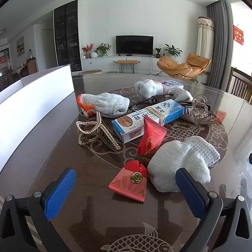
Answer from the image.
Q: Checking: how far is the point at (x=76, y=57) from my camera right now?
A: 2.69 m.
Q: From where the camera stands, is the television at (x=134, y=44) or the orange lounge chair at (x=184, y=66) closer?
A: The orange lounge chair.
Q: please estimate depth for the point at (x=211, y=78)
A: 2.00 m.
Q: Range to the point at (x=100, y=57)?
A: 2.64 m.
Q: Who's closer to the camera, the point at (x=142, y=214) or the point at (x=98, y=49)?
A: The point at (x=142, y=214).
Q: How much distance separates the camera from the point at (x=193, y=157)?
A: 0.12 m.
Q: Check whether the distance from the camera to the point at (x=91, y=38) exceeds 2 m. (yes/no)
A: Yes.
